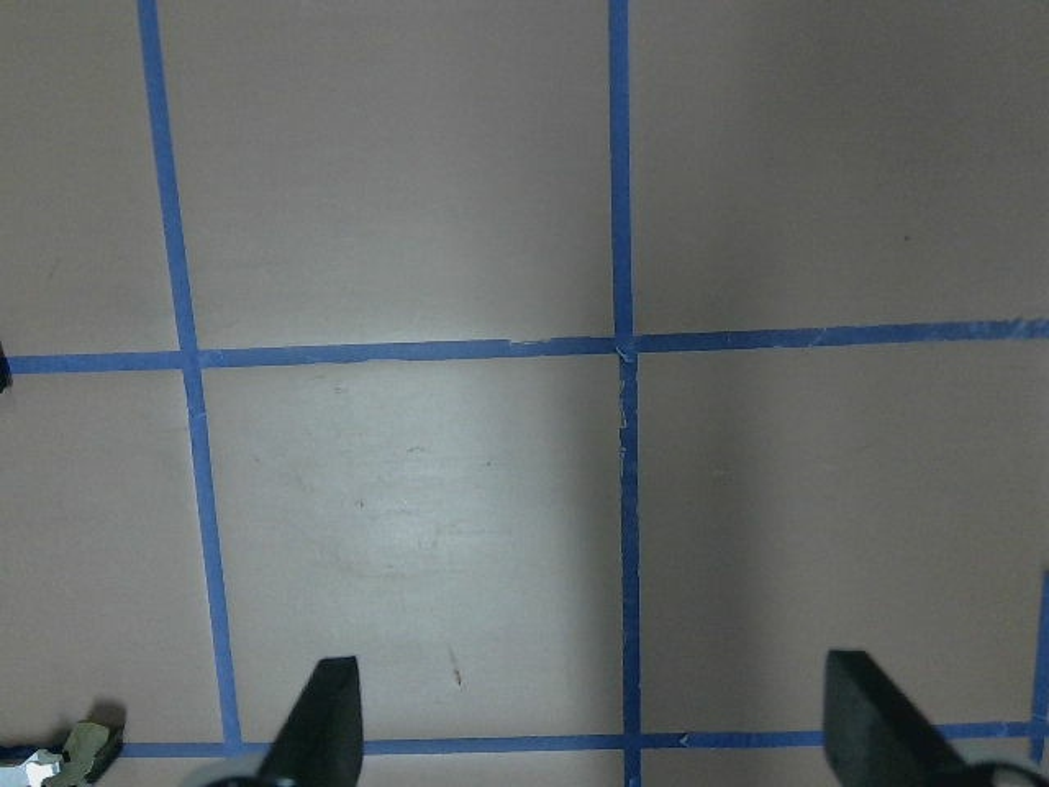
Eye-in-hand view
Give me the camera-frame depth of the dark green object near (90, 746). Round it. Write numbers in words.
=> forty-four centimetres
